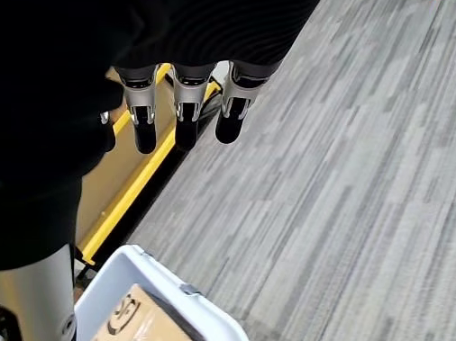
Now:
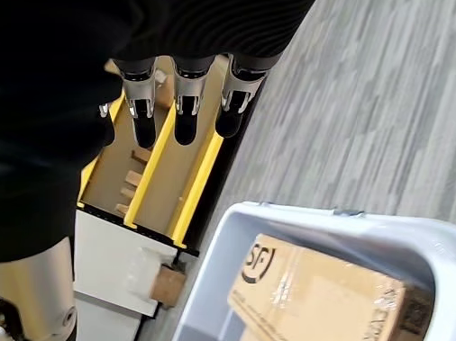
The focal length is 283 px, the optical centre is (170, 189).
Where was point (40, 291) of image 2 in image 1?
on the gripper
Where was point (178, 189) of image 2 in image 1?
[102, 204]
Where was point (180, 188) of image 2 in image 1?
[104, 204]
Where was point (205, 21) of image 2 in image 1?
on the gripper
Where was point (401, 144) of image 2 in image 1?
[286, 218]
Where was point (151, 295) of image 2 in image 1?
hidden
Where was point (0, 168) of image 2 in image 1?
on the gripper
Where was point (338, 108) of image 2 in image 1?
[251, 172]
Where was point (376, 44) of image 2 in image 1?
[291, 128]
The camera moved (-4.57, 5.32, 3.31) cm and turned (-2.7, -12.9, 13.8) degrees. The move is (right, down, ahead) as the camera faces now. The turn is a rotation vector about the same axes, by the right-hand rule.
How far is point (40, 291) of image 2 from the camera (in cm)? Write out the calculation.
Same point in image 1: it moves with the camera, so can't triangulate
Depth ≈ 7.7 cm
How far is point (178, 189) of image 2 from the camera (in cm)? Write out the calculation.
Same point in image 1: (102, 204)
Lens distortion: small
Corrected for the turn = (102, 204) rotated by (2.7, 12.9, -13.8) degrees = (170, 198)
Parallax in y = 198 - 189 = 9 px, too small to triangulate
Depth ≈ 156.3 cm
